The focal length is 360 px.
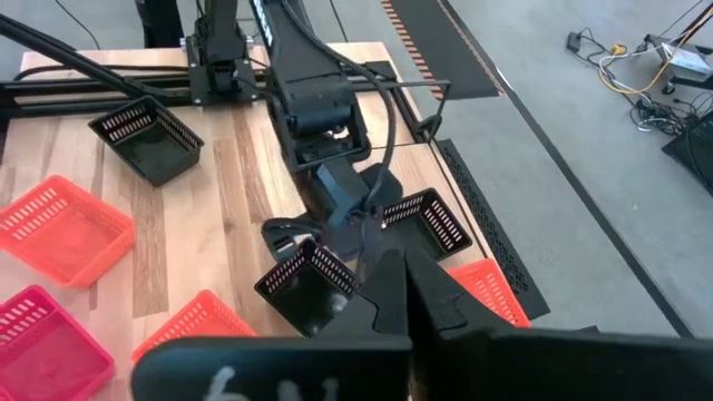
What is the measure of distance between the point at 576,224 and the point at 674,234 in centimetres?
60.6

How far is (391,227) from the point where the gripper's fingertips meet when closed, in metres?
0.494

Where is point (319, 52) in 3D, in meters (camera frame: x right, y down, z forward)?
(-0.041, -0.138, 0.332)

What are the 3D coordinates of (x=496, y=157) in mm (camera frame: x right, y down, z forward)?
(747, -249, 2019)

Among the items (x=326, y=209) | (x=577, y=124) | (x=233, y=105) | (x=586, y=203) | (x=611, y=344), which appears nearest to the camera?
(x=611, y=344)

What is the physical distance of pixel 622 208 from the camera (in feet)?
6.510

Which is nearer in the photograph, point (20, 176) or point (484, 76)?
point (20, 176)

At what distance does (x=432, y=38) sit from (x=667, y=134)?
174.4 cm

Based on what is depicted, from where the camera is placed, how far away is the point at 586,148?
220.9cm

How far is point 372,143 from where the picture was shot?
0.751 m

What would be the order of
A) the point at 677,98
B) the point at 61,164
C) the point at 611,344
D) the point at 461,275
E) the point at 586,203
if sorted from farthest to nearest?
the point at 677,98 > the point at 586,203 > the point at 61,164 > the point at 461,275 > the point at 611,344

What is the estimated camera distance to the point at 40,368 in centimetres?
44.7

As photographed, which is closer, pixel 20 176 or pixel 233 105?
pixel 20 176

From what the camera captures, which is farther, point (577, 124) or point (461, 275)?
point (577, 124)

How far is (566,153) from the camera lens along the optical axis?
7.068 feet

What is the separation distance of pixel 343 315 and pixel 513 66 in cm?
289.3

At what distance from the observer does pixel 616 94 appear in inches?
102.79

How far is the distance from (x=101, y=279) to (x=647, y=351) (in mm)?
635

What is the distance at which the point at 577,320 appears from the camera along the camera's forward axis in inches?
61.32

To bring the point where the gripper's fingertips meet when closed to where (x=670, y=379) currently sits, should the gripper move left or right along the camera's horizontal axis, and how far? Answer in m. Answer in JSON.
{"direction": "right", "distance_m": 0.020}

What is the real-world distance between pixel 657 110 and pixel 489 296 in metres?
2.874

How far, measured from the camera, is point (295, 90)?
0.311 m

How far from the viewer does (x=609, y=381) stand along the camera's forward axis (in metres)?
0.036

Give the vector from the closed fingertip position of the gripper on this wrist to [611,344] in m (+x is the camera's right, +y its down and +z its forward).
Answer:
(0.014, -0.004, -0.074)

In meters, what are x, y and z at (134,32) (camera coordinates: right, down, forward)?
(-1.302, -0.962, 2.023)

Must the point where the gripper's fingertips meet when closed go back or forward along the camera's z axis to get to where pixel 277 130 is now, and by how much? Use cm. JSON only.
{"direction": "forward", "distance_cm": 22.2}

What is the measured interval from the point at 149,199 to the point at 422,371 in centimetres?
63.4
